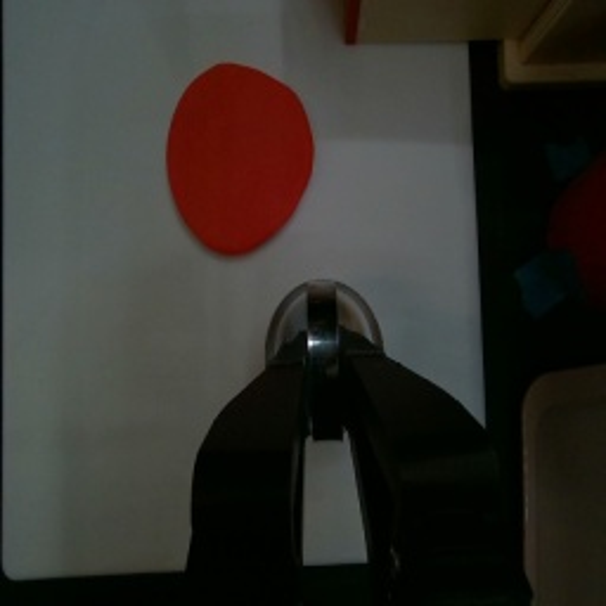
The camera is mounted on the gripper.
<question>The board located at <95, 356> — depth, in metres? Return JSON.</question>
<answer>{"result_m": 0.214}</answer>
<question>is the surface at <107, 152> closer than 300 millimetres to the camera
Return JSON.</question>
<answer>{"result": true}</answer>
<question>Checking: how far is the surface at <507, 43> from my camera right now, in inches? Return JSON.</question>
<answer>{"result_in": 8.7}</answer>
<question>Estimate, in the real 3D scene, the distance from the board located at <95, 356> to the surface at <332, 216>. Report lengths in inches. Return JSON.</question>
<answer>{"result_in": 5.9}</answer>
